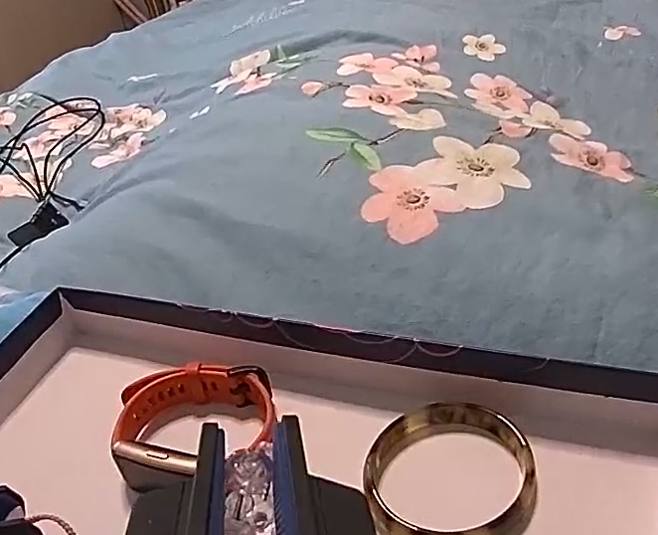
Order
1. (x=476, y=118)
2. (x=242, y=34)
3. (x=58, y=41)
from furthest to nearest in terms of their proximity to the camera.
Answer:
(x=58, y=41) → (x=242, y=34) → (x=476, y=118)

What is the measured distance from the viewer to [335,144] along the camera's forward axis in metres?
0.529

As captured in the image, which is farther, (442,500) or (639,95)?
(639,95)

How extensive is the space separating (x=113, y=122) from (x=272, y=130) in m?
0.458

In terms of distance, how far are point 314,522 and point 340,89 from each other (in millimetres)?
577

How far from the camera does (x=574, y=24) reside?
0.904m

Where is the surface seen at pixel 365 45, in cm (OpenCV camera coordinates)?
(5.3, -29.0, 76.6)

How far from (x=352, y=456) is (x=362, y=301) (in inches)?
7.99

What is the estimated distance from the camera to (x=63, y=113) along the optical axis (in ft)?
3.181

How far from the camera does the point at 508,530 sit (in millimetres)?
187

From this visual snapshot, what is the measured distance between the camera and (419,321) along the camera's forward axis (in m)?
0.402

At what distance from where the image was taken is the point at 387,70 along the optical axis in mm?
686

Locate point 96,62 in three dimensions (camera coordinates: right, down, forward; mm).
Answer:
(-465, -428, 1141)

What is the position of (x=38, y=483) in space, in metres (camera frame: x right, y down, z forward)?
(-0.124, 0.094, 0.231)

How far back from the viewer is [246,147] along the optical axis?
0.556 meters

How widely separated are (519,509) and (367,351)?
0.283 ft

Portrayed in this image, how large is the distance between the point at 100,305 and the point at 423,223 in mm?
246

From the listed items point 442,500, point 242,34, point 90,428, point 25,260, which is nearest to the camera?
point 442,500

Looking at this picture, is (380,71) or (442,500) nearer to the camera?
(442,500)

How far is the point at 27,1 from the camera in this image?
2.213m

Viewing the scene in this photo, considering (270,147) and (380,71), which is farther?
(380,71)

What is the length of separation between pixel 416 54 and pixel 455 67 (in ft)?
0.171

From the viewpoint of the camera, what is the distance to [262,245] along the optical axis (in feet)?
1.532
